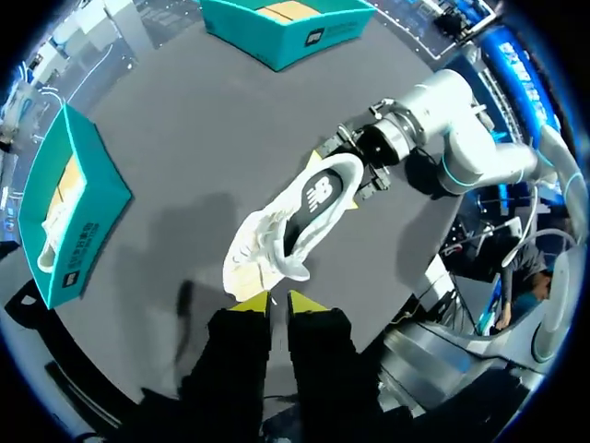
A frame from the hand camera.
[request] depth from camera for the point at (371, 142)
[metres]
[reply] That's 0.25 metres.
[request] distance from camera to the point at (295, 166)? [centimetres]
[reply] Roughly 36 centimetres.
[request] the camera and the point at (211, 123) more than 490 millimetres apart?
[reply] No
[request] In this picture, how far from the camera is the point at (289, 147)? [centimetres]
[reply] It's roughly 35 centimetres from the lens.
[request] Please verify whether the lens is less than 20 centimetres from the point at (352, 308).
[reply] No
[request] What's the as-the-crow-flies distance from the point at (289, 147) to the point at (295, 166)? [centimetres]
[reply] I'd say 4 centimetres.
